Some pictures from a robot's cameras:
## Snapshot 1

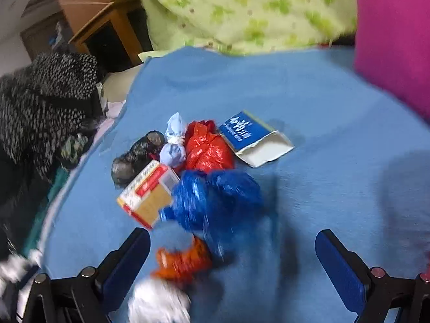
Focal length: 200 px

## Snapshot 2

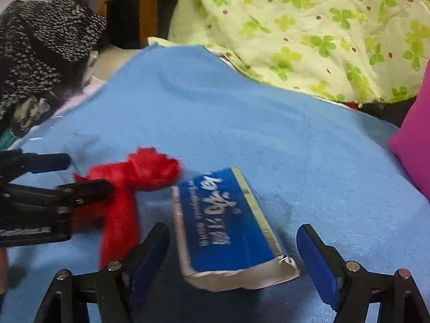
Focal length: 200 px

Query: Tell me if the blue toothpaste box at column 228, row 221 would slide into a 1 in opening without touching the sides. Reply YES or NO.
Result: NO.
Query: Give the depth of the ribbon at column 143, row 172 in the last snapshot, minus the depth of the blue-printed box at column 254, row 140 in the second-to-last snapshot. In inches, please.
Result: -2.3 in.
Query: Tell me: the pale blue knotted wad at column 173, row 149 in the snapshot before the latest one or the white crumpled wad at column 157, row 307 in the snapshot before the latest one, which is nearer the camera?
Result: The white crumpled wad.
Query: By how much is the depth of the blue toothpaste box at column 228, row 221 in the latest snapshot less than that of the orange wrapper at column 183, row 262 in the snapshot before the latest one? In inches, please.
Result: 2.6 in.
